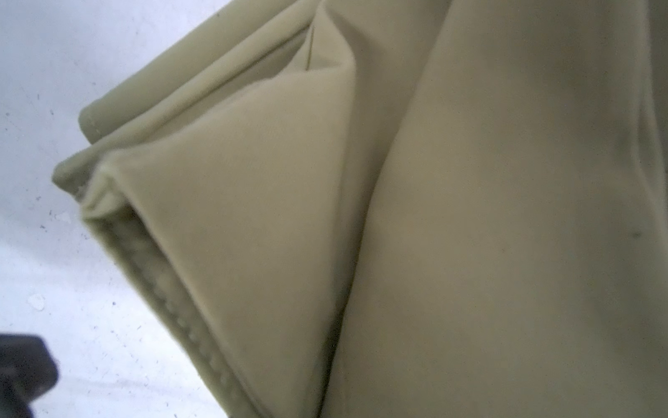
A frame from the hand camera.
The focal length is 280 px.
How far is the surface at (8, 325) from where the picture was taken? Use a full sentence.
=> Along the camera's viewing axis, the surface at (8, 325) is 0.143 metres out.
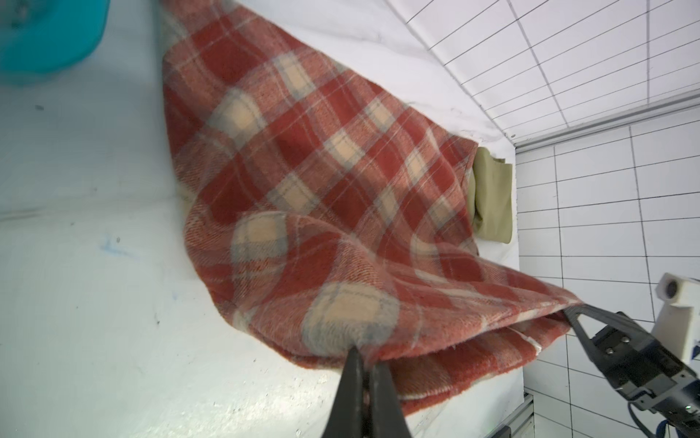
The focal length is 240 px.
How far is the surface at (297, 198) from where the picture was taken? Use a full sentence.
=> Along the camera's viewing axis, the surface at (297, 198) is 0.249 metres out.
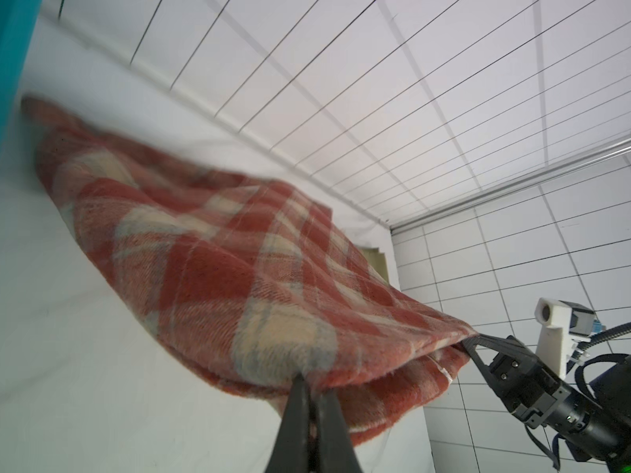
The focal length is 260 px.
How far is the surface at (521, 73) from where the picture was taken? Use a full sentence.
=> Along the camera's viewing axis, the surface at (521, 73) is 0.469 metres out.
